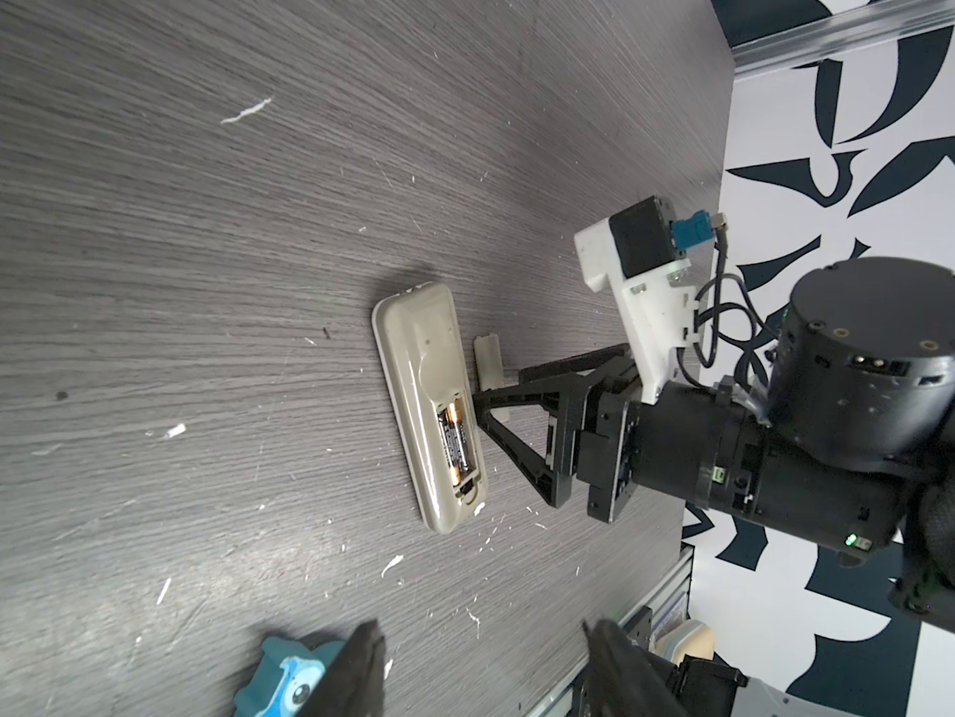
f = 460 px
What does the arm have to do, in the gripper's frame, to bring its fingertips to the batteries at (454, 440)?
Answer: 1.3 cm left, then 5.3 cm down, then 15.8 cm forward
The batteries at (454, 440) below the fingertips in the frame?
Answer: No
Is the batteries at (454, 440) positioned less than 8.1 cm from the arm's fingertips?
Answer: No
